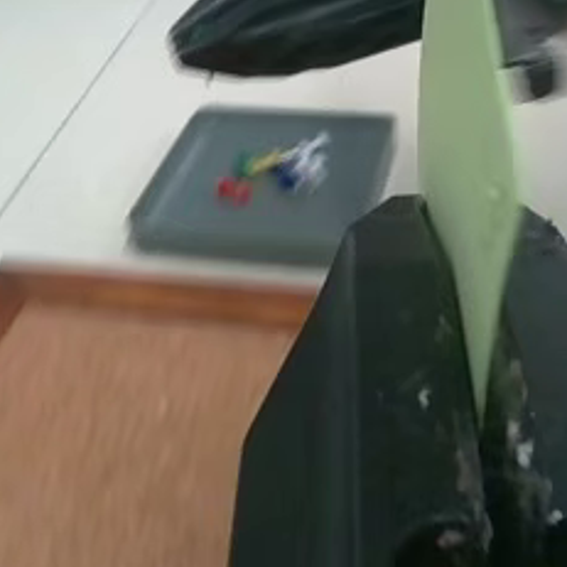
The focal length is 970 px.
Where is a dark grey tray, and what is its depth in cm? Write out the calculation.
Pixel: (177, 212)
Edge pixels: (150, 180), (380, 191)
Apparent span = sqrt((380 - 150)^2 + (191 - 180)^2) = 230 px
True span ≈ 9.2 cm
Depth = focal length * true span / apparent span = 970 * 9.2 / 230 = 38.8 cm
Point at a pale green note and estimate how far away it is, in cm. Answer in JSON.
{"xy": [479, 222], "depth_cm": 7.1}
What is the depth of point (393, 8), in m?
0.263
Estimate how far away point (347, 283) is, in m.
0.073
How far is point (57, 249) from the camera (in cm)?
36.7
